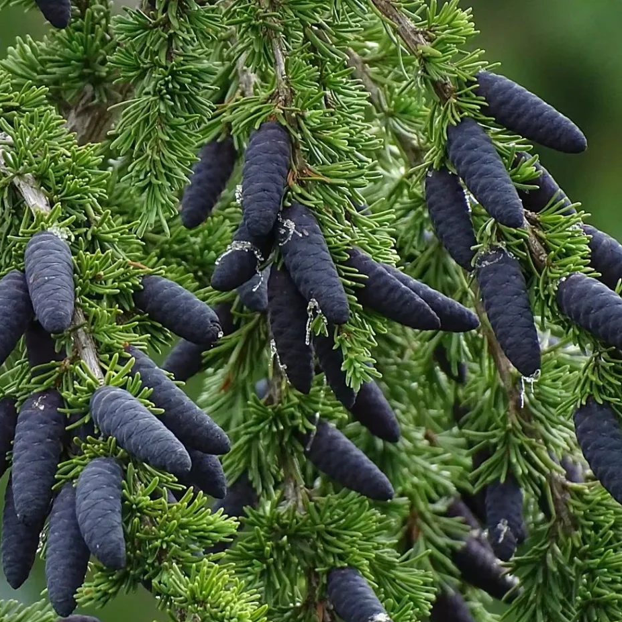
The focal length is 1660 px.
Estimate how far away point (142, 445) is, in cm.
58.1
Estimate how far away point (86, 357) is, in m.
0.64
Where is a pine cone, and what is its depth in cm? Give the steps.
Position in the image: (290, 328)
Edge pixels: (275, 264), (304, 393)
Size in the image = √((304 − 275)² + (393 − 264)²) = 132 px
Physical size ≈ 5.4 cm
Depth = focal length × physical size / size in the image = 1660 × 5.4 / 132 = 67.9 cm
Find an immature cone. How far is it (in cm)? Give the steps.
Position in the image: (66, 553)
Edge pixels: (64, 617), (67, 484)
Size in the image = √((67 − 64)² + (617 − 484)²) = 133 px
Physical size ≈ 4.7 cm
Depth = focal length × physical size / size in the image = 1660 × 4.7 / 133 = 58.7 cm
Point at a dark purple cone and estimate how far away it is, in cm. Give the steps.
Position in the image: (37, 454)
Edge pixels: (27, 524), (45, 391)
Size in the image = √((45 − 27)² + (524 − 391)²) = 134 px
Physical size ≈ 4.9 cm
Depth = focal length × physical size / size in the image = 1660 × 4.9 / 134 = 60.7 cm
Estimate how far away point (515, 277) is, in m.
0.69
